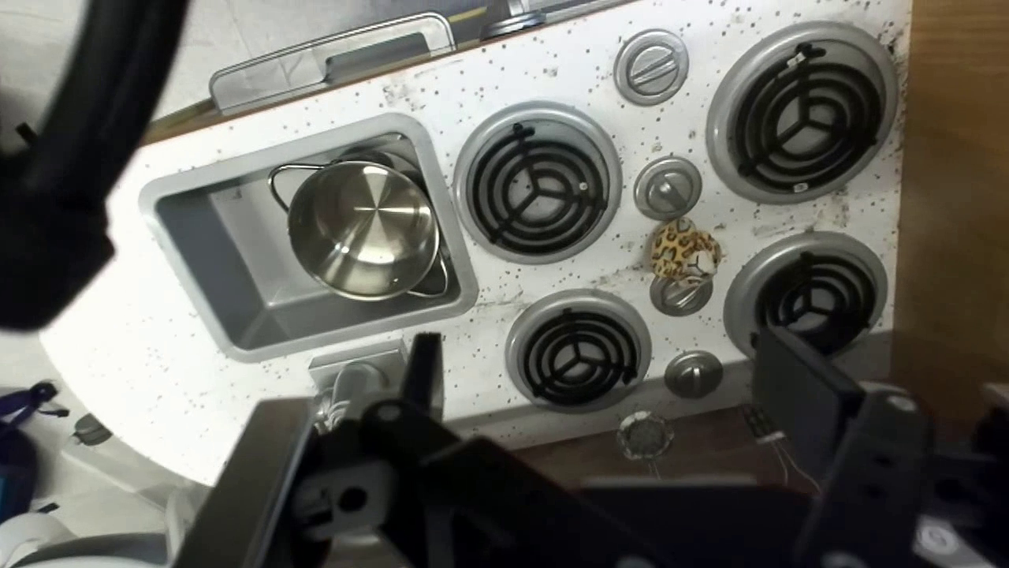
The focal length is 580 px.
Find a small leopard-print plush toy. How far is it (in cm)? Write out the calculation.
Pixel: (684, 247)
Endpoints: (653, 239), (717, 266)
Size in pixels = sqrt((717 - 653)**2 + (266 - 239)**2) = 69 px
Actual size ~ 5.3 cm
Distance from the camera = focal length * actual size / size in pixels = 580 * 5.3 / 69 = 44.6 cm
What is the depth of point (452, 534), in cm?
9.1
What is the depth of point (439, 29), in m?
0.535
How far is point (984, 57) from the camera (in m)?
0.346
